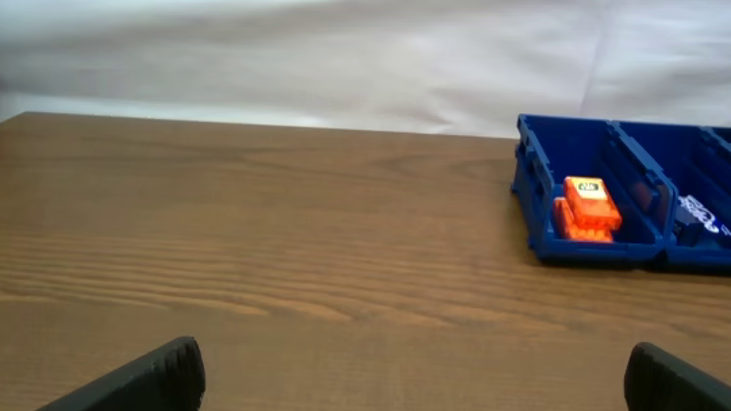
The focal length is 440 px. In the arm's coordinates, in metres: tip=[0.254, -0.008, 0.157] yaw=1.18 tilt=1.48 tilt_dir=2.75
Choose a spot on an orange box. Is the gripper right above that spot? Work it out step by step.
Orange box: pixel (587, 196)
Spot straight below the gripper: below the image
Gap right in the image ≈ 0.164 m
Gap up in the image ≈ 0.288 m
Image right, in the arm's axes = (cos(yaw), sin(yaw)) = (cos(1.18), sin(1.18)) = (0.381, 0.925)
Image up, in the arm's axes = (-sin(yaw), cos(yaw)) = (-0.925, 0.381)
Move = gap right × image right + gap up × image up = 0.164 × (0.381, 0.925) + 0.288 × (-0.925, 0.381) = (-0.204, 0.261) m
New position = tip + move = (0.254, -0.008) + (-0.204, 0.261) = (0.050, 0.253) m
Length of the move = √((-0.204)² + 0.261²) = 0.331 m
Lined up (within 0.02 m)? 0.331 ≥ 0.02, so no
